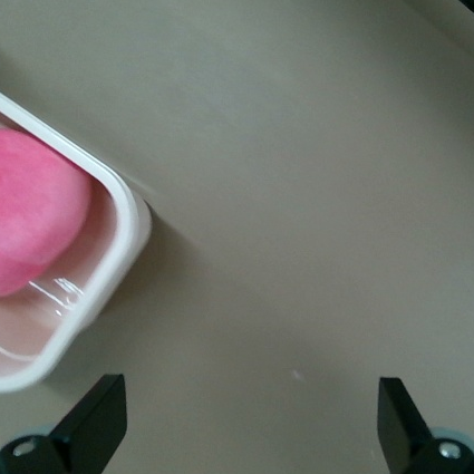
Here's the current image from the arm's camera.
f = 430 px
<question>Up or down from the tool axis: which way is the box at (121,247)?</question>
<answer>up</answer>
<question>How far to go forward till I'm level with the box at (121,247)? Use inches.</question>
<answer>8.7 inches</answer>
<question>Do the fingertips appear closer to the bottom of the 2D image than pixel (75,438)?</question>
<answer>no</answer>
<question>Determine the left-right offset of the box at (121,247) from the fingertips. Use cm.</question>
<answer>13.1 centimetres to the left</answer>
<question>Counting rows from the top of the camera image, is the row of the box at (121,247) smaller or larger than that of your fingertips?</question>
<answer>smaller</answer>
